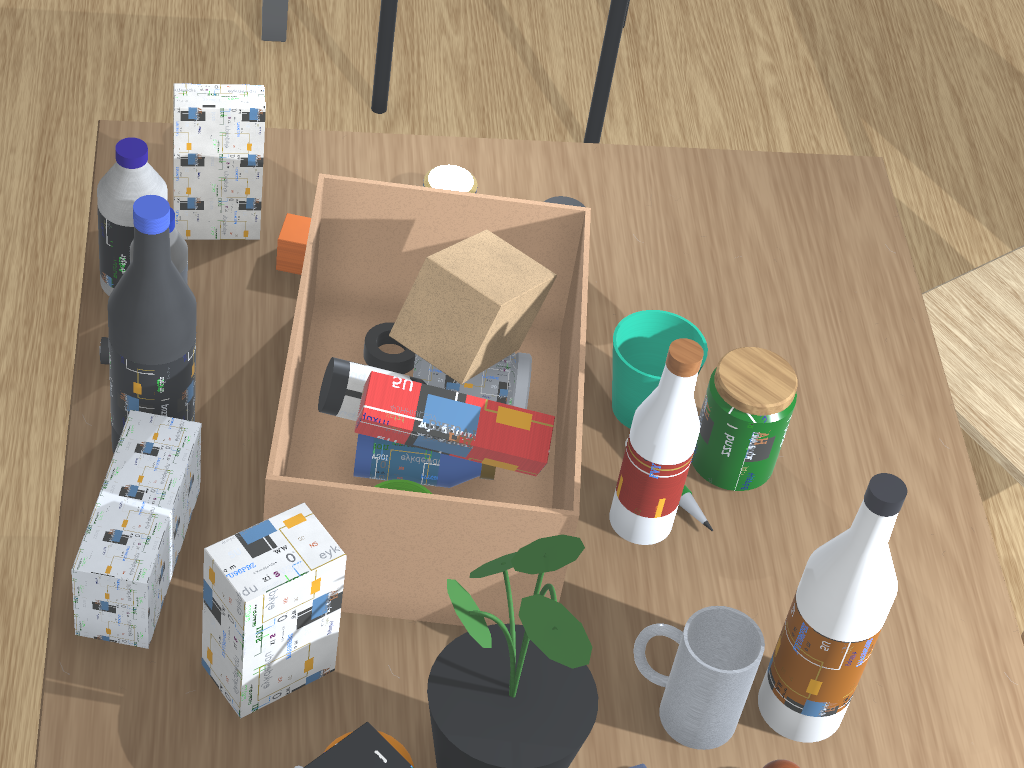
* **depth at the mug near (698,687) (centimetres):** 170
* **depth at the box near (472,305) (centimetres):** 181
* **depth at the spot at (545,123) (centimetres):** 365
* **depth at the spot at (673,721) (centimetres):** 175
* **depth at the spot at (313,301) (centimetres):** 203
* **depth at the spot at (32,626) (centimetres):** 279
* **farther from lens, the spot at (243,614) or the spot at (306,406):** spot at (306,406)
